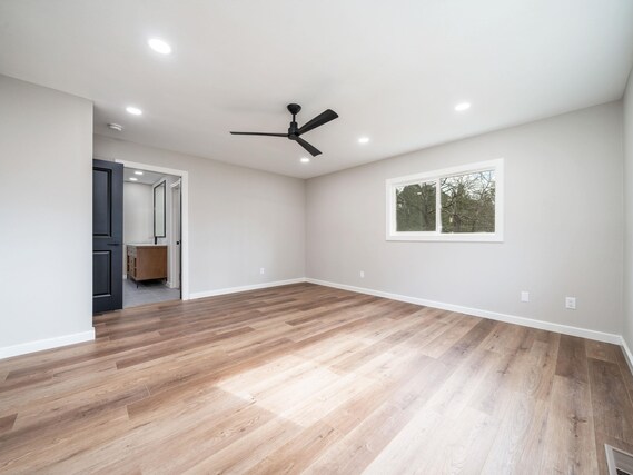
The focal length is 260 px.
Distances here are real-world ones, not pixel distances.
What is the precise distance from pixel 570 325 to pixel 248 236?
15.6ft

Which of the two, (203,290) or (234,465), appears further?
(203,290)

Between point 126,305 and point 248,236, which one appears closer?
point 126,305

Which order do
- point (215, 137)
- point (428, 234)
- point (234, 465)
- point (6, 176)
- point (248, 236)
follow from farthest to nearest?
point (248, 236) → point (428, 234) → point (215, 137) → point (6, 176) → point (234, 465)

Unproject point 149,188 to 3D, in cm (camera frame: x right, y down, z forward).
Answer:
(-450, -131, 670)

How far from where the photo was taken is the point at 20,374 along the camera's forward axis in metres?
1.87

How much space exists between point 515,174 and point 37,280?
528 cm

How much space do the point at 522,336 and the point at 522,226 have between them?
1.29 metres

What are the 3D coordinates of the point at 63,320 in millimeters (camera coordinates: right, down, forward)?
(-2474, 816, 2387)

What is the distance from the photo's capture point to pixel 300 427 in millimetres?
1447

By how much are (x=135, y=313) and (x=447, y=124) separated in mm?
4753

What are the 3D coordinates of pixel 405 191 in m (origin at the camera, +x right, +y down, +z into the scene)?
(1.49, -0.78, 4.53)

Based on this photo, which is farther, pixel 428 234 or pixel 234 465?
pixel 428 234

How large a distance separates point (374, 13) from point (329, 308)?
10.9 feet

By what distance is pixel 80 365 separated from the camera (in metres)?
2.03

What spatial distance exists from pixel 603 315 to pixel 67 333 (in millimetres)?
5408

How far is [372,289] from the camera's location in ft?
15.9

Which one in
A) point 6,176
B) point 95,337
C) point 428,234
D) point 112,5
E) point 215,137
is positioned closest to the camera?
point 112,5

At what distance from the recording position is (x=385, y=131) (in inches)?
137

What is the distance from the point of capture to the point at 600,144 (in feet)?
9.39

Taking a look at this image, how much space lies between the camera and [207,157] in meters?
4.45

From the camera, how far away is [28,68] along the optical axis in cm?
204

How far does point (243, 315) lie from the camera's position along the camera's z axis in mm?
3463
